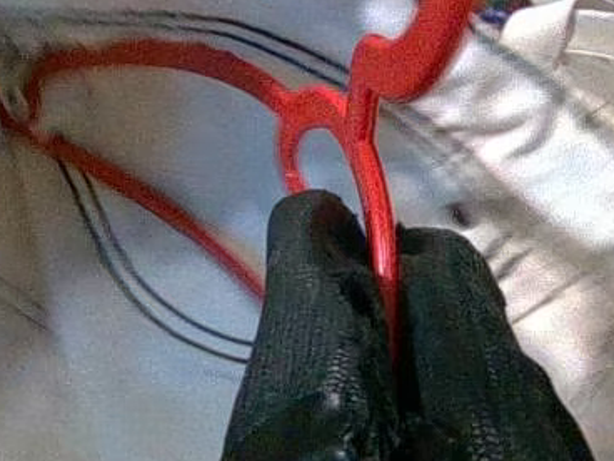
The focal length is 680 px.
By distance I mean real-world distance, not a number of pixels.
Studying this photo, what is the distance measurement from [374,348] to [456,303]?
0.036ft

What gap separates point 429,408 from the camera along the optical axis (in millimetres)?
62

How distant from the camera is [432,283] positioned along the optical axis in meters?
0.073

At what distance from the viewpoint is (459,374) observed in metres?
0.062

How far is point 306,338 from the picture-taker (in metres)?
0.065

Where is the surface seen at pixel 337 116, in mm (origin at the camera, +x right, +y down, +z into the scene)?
(5, -17, 100)

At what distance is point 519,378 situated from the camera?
63 millimetres

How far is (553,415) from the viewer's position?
6.2 centimetres

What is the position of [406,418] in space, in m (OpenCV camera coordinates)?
(0.009, 0.017, 0.062)

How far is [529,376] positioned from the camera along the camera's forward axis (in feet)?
0.208

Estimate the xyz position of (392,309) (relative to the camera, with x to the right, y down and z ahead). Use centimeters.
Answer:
(0.9, 0.9, 7.4)

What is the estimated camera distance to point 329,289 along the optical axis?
7.0 centimetres

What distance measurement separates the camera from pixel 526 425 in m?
0.059
